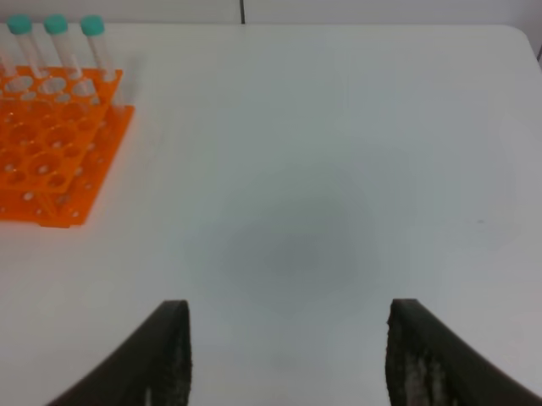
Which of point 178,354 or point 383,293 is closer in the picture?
point 178,354

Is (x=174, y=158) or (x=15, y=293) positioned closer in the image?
(x=15, y=293)

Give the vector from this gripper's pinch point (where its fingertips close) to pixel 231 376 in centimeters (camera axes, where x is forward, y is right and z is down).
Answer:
(25.3, -3.2, 9.5)

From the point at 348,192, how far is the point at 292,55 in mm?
241

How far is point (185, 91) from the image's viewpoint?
602 mm

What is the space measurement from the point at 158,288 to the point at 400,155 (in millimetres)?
271

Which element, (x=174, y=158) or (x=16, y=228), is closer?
(x=16, y=228)

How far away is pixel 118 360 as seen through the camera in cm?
9.0

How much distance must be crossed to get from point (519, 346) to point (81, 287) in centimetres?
34.3

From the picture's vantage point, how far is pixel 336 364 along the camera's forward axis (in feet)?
1.236

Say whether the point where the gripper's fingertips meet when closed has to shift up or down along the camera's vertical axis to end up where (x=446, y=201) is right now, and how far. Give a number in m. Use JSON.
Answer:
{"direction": "up", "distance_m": 0.032}

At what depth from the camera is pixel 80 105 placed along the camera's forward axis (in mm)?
505

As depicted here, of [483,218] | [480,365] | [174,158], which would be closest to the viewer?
[480,365]

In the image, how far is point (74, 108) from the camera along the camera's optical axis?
0.507 m

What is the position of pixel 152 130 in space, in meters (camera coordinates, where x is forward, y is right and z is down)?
(0.557, -0.129, -0.079)

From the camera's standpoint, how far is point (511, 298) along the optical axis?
409 mm

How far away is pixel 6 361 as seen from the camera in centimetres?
38.5

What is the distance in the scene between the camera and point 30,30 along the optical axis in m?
0.499

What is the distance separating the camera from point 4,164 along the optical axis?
1.523 feet

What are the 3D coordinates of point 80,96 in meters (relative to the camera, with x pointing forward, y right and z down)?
(0.518, -0.192, -0.107)

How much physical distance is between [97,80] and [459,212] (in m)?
0.375

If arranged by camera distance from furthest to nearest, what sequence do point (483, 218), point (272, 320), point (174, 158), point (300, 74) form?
point (300, 74)
point (174, 158)
point (483, 218)
point (272, 320)

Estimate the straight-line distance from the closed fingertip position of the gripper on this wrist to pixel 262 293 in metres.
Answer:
0.301

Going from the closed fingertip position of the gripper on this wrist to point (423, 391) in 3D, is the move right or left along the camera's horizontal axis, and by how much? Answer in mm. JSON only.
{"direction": "right", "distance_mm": 25}

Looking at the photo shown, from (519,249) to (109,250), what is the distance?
1.150 feet

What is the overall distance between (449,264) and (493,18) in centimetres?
40.6

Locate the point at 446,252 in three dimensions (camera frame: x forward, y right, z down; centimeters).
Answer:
(44.0, 14.7, 4.1)
